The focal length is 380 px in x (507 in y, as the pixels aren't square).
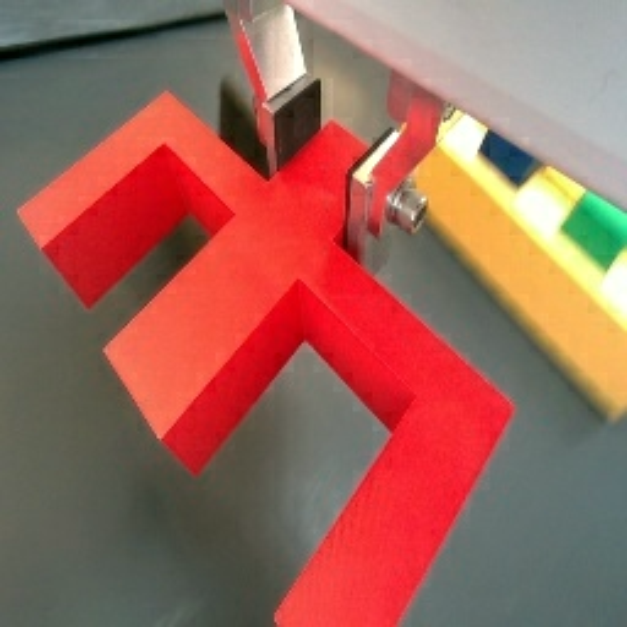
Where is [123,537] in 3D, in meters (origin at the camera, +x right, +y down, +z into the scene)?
(-0.086, 0.080, 0.179)

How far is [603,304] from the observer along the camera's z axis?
25.6 centimetres

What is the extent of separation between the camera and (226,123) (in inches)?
11.61

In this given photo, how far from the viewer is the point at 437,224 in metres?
0.332

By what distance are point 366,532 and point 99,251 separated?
132 millimetres

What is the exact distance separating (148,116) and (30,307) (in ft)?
0.419

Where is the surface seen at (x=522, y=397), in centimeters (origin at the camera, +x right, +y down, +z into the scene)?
(15.4, 4.5, 26.9)

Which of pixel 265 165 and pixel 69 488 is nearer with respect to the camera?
pixel 69 488

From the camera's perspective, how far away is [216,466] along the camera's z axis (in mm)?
203

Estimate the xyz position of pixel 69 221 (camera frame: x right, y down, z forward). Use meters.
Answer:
(-0.087, -0.025, 0.139)

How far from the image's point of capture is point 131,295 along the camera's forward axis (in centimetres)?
23.9

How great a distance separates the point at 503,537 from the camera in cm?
21.9

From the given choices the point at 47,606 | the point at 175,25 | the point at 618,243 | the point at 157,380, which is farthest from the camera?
the point at 175,25

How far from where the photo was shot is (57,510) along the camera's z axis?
17.8 centimetres

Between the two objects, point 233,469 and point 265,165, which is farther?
point 265,165

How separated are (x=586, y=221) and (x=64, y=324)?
1.115 ft

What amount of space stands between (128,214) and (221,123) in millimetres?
166

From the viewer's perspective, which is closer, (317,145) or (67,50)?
(317,145)

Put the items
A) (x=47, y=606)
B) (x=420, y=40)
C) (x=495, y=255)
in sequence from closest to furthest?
(x=420, y=40), (x=47, y=606), (x=495, y=255)

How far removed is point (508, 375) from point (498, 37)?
25.3 cm

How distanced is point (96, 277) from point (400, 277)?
8.33 inches

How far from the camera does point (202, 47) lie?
38.6 cm

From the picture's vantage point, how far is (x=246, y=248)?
127 mm
